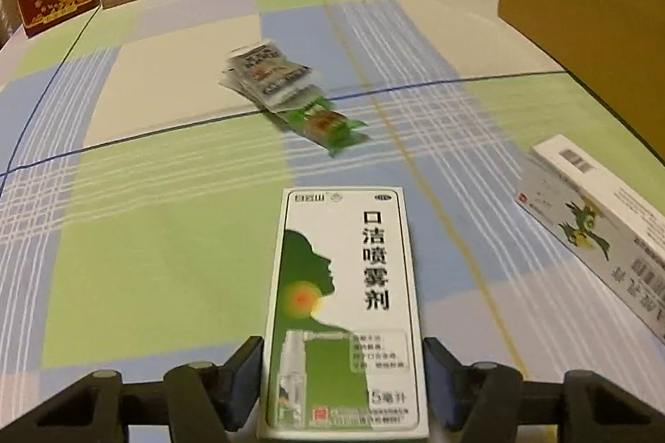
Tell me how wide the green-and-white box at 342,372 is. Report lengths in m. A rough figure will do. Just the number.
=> 0.05
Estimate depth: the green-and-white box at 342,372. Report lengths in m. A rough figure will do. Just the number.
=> 0.13
